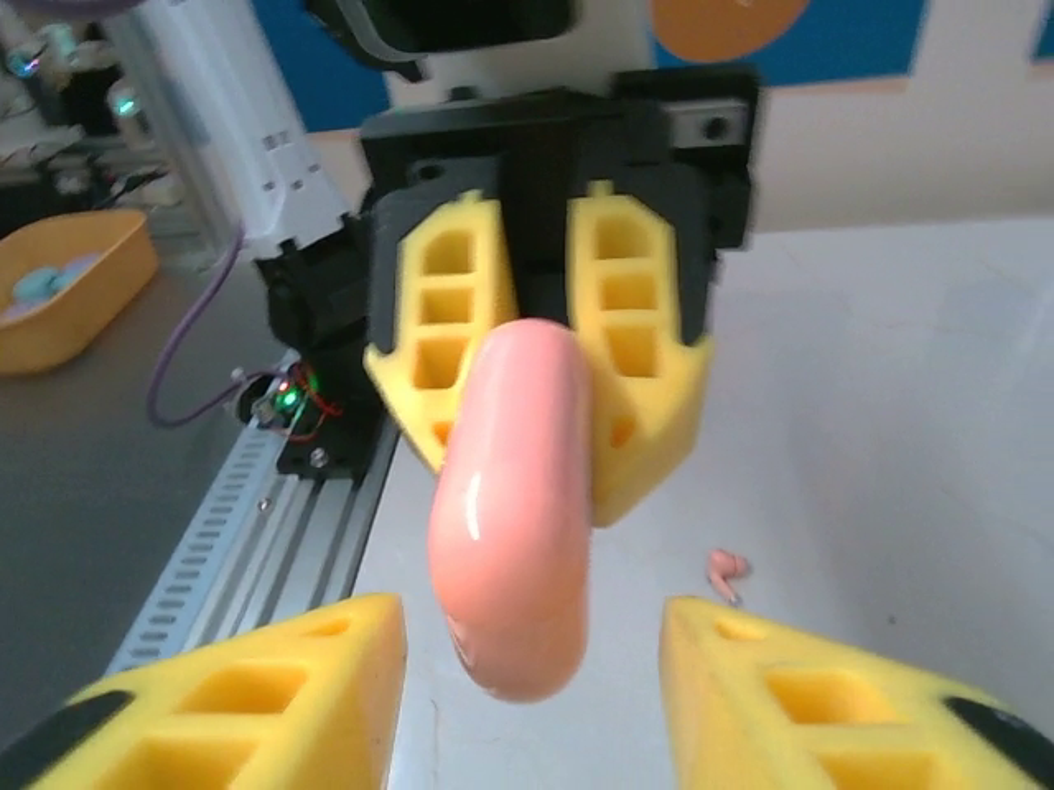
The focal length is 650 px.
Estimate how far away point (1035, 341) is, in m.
0.508
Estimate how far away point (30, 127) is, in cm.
112.1
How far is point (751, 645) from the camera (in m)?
0.074
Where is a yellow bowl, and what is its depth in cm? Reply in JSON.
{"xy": [66, 297], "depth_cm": 61.5}
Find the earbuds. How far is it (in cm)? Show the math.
Pixel: (727, 570)
Edges: (720, 594), (732, 553)
Apparent size = √((732 − 720)² + (594 − 553)²) = 43 px
Real size ≈ 2.5 cm
Depth = focal length × real size ÷ apparent size = 650 × 2.5 ÷ 43 = 37.8 cm
